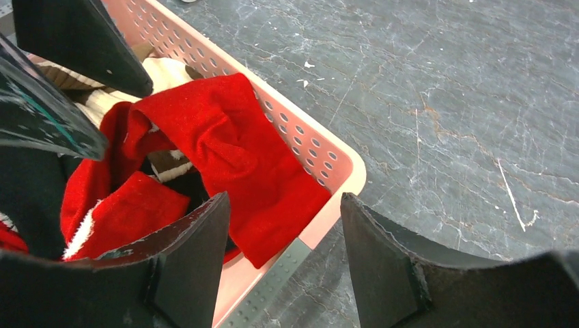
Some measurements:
the surface at (568, 217) → the surface at (342, 203) length:
253 millimeters.
camera-nearest of the surface at (334, 305) and the surface at (499, 98):
The surface at (334, 305).
larger camera distance the surface at (568, 217) or the surface at (205, 290):
The surface at (568, 217).
the surface at (255, 119) depth (from camera):
208 millimeters.
depth reading for the surface at (342, 203):
144 millimeters.
measured depth of the surface at (455, 98):
308 millimeters.
spatial distance the surface at (499, 98) to the surface at (334, 305):
271 millimeters.
